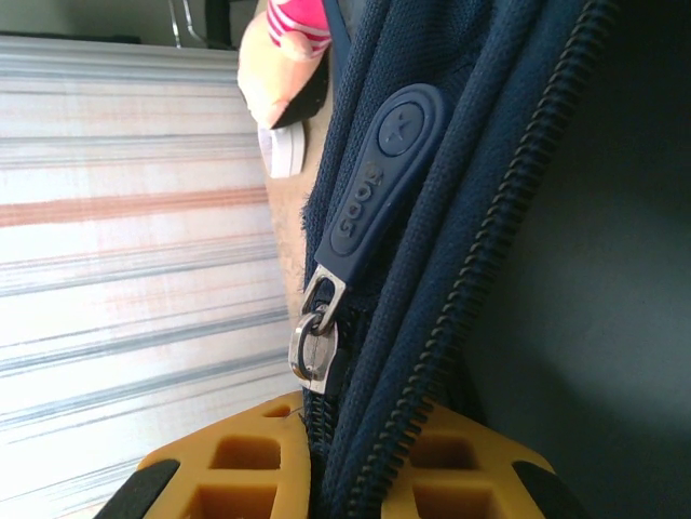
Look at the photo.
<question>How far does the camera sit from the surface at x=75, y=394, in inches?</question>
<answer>About 25.3 inches.</answer>
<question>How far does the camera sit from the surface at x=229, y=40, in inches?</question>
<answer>About 101.4 inches.</answer>
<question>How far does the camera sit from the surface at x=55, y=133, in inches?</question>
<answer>About 26.5 inches.</answer>
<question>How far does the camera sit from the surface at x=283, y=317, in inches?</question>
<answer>About 30.8 inches.</answer>
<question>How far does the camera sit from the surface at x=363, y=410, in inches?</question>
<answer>About 2.2 inches.</answer>
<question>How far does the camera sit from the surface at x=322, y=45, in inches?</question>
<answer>About 15.9 inches.</answer>
